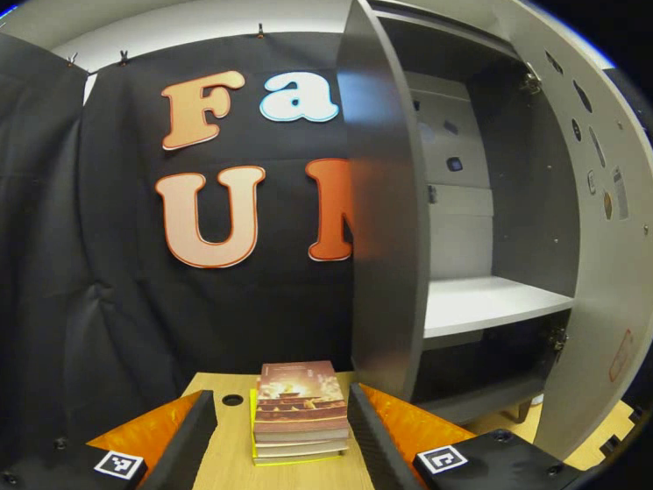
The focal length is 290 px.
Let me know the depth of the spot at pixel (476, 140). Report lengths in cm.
63.2 centimeters.
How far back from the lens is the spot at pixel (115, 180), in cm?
69.3 centimeters.
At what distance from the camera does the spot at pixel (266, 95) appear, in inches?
30.1 inches.
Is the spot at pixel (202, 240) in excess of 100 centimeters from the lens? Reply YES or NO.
NO.
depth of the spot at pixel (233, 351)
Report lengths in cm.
78.2 centimeters.
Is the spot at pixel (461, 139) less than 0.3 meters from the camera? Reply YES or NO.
NO.
